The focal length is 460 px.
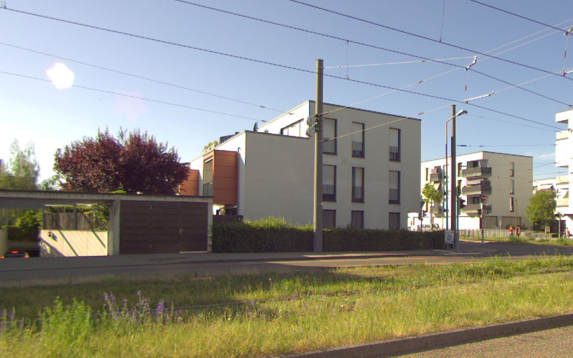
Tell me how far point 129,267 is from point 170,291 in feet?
20.2

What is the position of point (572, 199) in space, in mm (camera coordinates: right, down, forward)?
(37093, 2510, 56798)

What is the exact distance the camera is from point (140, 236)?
21.1 meters

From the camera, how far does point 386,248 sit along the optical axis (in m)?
25.1

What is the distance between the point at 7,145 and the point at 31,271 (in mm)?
46884

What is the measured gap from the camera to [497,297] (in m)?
6.80

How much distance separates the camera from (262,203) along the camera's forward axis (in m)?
27.6

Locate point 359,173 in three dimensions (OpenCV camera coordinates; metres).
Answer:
(4.98, -0.36, 31.18)

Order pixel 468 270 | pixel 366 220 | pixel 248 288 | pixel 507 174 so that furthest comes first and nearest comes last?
pixel 507 174 → pixel 366 220 → pixel 468 270 → pixel 248 288

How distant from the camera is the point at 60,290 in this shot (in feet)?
31.5

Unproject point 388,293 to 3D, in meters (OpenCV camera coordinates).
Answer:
(2.10, 2.27, 9.22)

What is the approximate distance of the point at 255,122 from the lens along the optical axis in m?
32.7

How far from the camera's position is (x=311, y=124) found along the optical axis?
973 inches

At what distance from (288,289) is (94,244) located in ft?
66.1

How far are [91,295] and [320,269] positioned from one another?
22.6ft

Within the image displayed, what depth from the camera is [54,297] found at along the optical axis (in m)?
8.82

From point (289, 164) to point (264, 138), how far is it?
86.2 inches

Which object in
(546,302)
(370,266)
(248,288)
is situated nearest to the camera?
(546,302)

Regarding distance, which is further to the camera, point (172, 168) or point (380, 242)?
point (172, 168)

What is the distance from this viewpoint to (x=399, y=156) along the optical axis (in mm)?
32686

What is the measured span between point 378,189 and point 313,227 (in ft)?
29.6

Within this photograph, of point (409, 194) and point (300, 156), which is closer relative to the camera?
point (300, 156)

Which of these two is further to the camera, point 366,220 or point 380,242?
point 366,220
